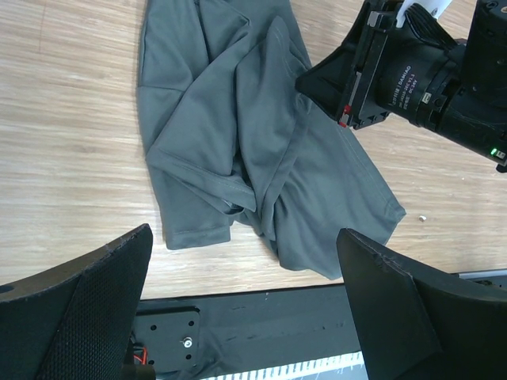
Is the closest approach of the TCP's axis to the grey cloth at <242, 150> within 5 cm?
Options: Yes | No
No
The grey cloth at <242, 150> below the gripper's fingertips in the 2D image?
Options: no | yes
no
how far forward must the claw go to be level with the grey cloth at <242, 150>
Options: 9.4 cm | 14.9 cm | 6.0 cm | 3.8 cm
14.9 cm
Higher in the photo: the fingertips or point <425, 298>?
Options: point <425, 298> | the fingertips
the fingertips
